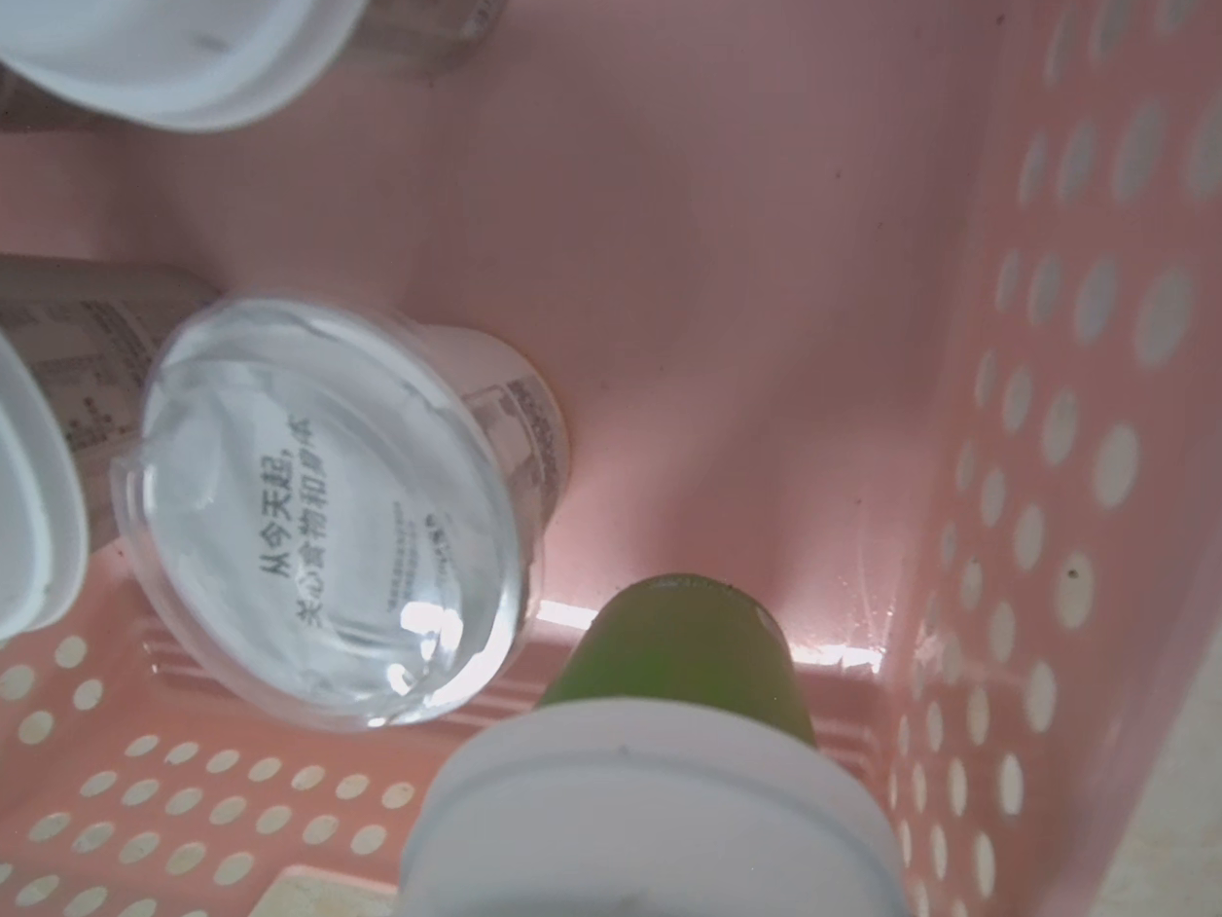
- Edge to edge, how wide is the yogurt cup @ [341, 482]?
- Best guess: 72 mm.
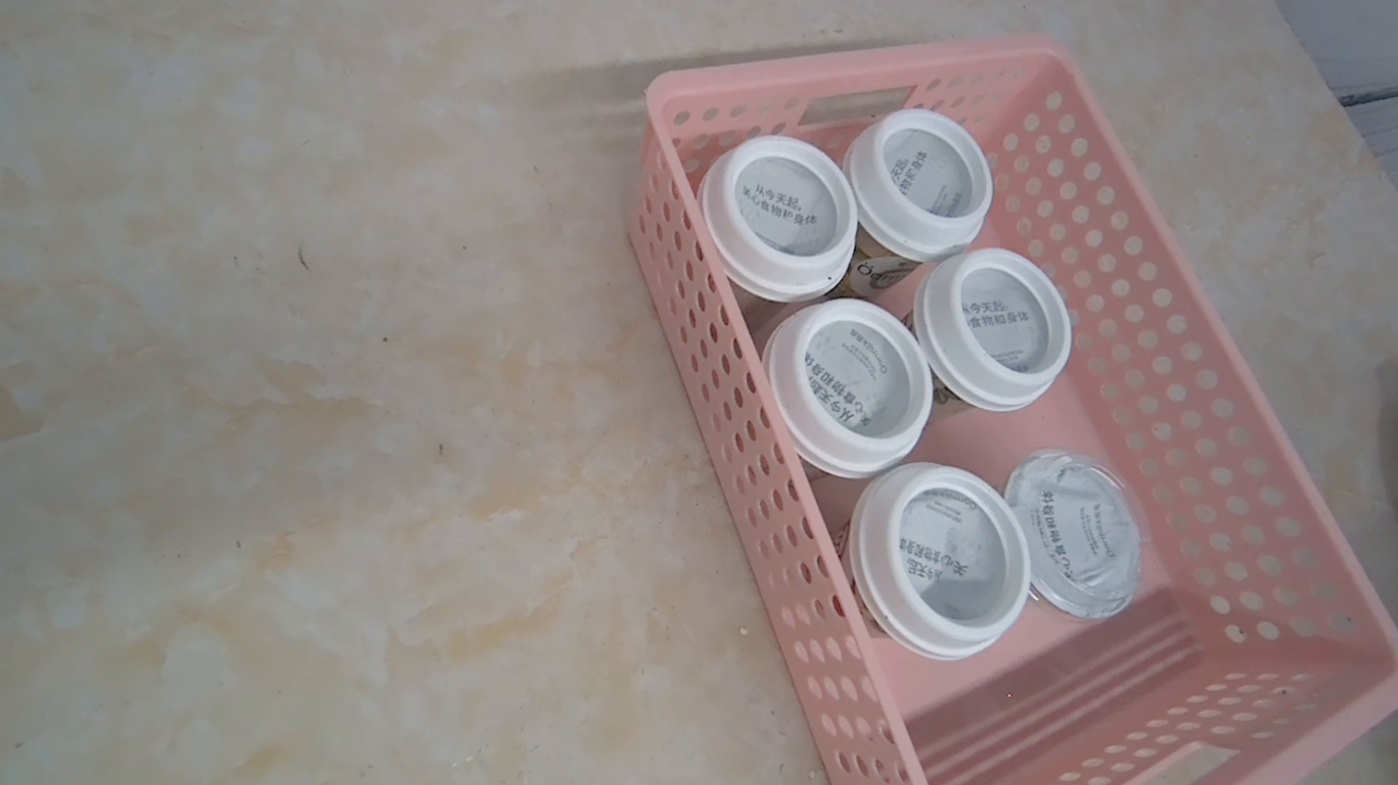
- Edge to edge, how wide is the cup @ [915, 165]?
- Best guess: 63 mm.
